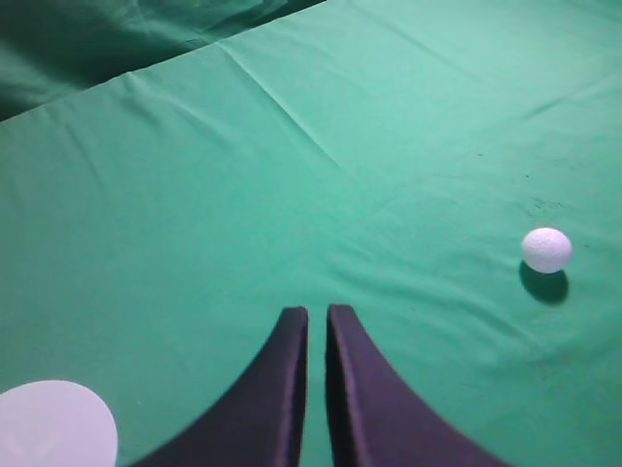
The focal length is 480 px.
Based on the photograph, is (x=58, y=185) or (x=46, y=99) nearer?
(x=58, y=185)

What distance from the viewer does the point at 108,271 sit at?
44.2 centimetres

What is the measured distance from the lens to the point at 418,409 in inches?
2.99

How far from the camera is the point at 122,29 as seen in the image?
0.62 meters

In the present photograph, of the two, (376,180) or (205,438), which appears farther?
(376,180)

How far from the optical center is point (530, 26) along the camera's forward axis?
66.9 centimetres

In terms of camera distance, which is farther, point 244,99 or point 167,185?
point 244,99

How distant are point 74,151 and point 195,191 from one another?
0.16 metres

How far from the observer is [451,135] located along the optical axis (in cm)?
54.2

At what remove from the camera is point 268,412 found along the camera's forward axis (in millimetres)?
74

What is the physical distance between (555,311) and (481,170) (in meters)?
0.17

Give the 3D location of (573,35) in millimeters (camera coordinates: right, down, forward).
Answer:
(356, -247, 655)

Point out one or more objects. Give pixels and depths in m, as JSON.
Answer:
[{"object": "white plate", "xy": [54, 426], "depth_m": 0.354}]

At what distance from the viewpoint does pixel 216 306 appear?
16.44 inches

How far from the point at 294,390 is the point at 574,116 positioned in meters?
0.58

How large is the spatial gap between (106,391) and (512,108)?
20.19 inches

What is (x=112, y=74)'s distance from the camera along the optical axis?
64.5cm

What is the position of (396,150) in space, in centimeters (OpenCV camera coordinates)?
(9.4, -7.5, 53.1)
